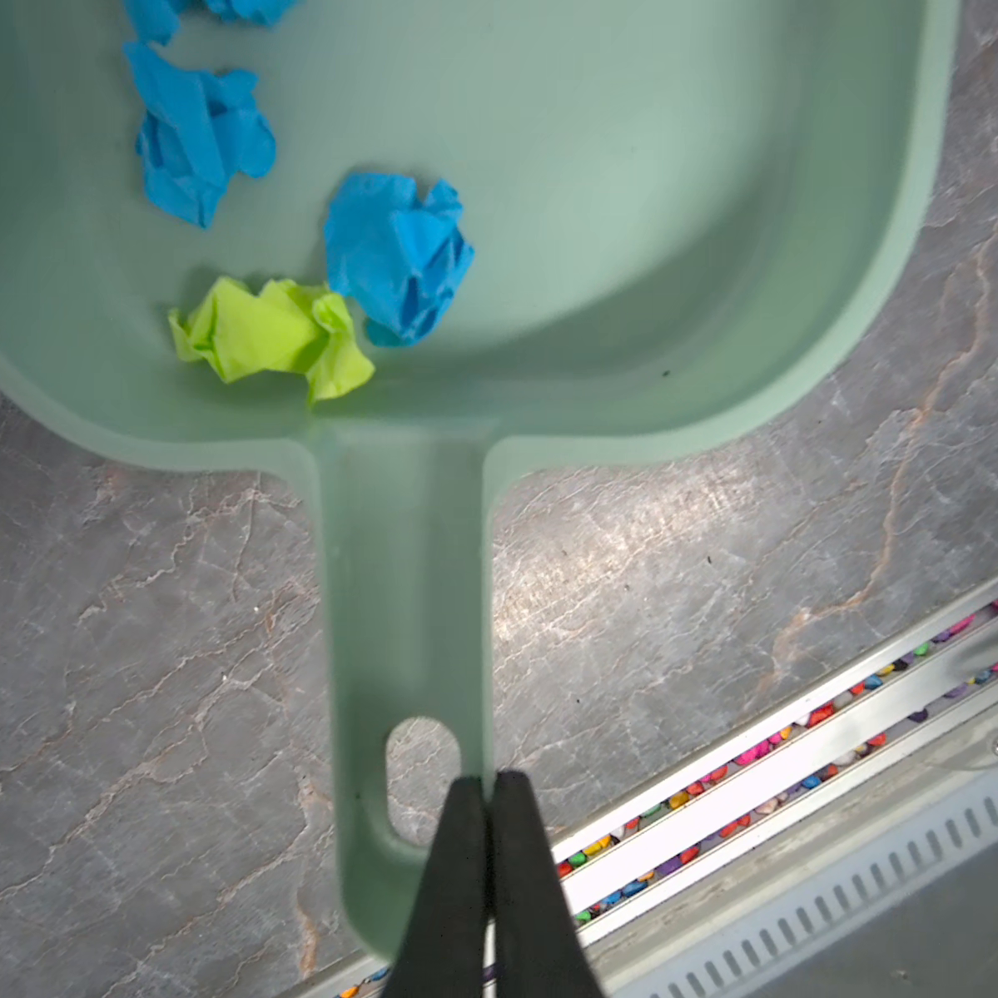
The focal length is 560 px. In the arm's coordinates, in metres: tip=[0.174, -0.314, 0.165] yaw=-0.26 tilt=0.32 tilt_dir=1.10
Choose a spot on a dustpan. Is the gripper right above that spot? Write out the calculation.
Dustpan: pixel (618, 218)
Where the gripper would land: (444, 558)
Gap right in the picture ≈ 0.031 m
Gap up in the picture ≈ 0.097 m
Picture right, in the arm's axes = (cos(yaw), sin(yaw)) = (cos(-0.26), sin(-0.26)) = (0.966, -0.257)
Picture up, in the arm's axes = (-sin(yaw), cos(yaw)) = (0.257, 0.966)
Move = gap right * picture right + gap up * picture up = 0.031 * (0.966, -0.257) + 0.097 * (0.257, 0.966) = (0.055, 0.086) m
New position = tip + move = (0.174, -0.314) + (0.055, 0.086) = (0.229, -0.228) m
Distance to move = sqrt(0.055^2 + 0.086^2) = 0.102 m
Lined up (within 0.02 m)? 0.102 >= 0.02, so no
